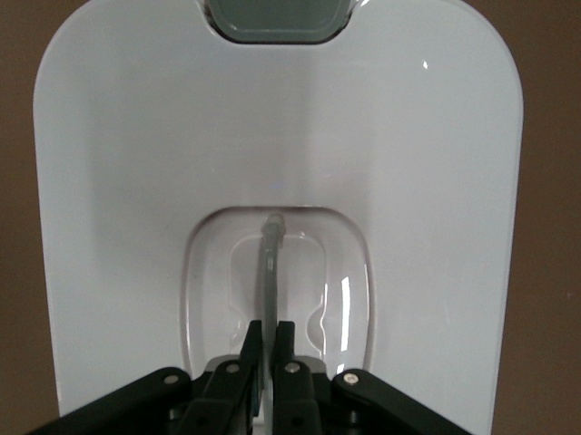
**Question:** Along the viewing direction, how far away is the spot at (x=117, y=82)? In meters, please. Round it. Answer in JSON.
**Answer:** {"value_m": 0.16}

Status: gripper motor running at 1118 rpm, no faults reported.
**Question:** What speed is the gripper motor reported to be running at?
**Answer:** The gripper motor is reported to be running at 1118 rpm.

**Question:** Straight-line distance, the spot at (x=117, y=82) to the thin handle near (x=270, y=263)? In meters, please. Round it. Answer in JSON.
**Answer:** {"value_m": 0.11}

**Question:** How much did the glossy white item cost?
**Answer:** I can't tell its price from a photo.

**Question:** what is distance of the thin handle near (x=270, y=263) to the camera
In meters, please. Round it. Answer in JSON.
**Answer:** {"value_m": 0.17}

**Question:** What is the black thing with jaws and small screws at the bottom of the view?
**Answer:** It is a robotic or hand-held gripper.

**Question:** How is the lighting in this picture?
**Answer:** Rather dim, with some glare

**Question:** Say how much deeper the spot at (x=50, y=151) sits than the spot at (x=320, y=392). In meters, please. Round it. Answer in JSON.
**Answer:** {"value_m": 0.06}

